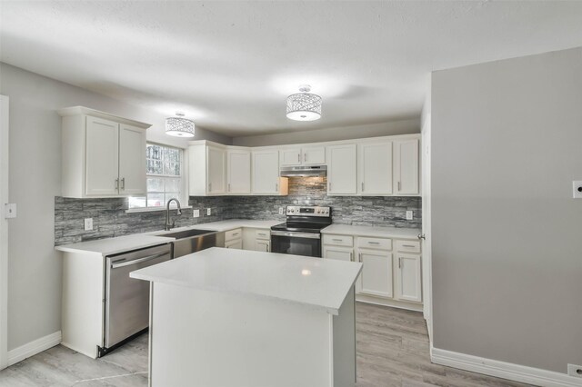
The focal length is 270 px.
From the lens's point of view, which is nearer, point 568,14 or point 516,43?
point 568,14

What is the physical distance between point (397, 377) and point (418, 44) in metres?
2.48

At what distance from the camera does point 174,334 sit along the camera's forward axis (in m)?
1.72

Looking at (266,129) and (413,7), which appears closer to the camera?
(413,7)

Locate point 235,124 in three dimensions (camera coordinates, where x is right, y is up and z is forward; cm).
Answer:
(-86, 108, 418)

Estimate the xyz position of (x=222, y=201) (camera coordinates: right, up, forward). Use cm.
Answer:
(-124, -14, 482)

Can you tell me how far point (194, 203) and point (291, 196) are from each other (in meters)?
1.59

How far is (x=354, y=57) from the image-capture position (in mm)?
2057

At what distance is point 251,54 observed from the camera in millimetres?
2014

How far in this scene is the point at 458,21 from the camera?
1614 millimetres

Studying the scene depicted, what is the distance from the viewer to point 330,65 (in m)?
2.18

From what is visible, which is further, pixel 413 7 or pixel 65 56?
pixel 65 56

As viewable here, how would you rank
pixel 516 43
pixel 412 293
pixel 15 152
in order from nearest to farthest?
1. pixel 516 43
2. pixel 15 152
3. pixel 412 293

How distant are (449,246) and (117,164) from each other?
3.20 meters

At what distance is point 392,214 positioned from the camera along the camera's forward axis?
3873 mm

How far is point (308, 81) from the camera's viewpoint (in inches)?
97.9

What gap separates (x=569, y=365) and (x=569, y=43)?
228 centimetres

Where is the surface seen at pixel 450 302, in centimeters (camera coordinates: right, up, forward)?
(131, -90, 219)

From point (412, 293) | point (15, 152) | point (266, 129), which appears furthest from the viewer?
point (266, 129)

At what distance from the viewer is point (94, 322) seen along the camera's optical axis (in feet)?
7.56

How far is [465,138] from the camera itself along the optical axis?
7.10 feet

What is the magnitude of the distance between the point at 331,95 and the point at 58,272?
3.20 m

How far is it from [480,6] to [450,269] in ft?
6.01
